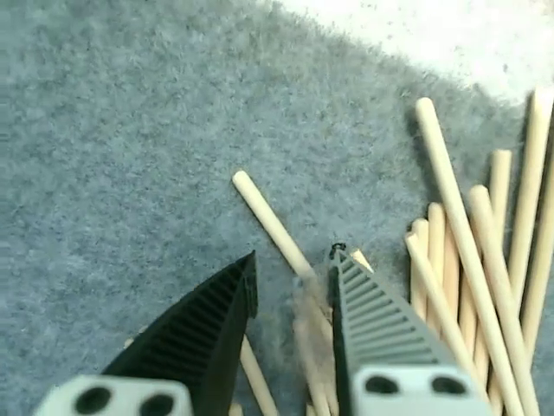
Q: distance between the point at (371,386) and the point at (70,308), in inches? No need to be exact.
They're about 5 inches apart.
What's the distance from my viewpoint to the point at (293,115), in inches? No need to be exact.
5 inches or so.
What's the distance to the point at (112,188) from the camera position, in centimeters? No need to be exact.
I'd estimate 14 centimeters.
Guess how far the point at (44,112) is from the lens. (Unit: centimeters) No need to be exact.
13 centimeters from the camera.
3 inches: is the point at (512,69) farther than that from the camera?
Yes
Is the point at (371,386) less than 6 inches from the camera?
Yes
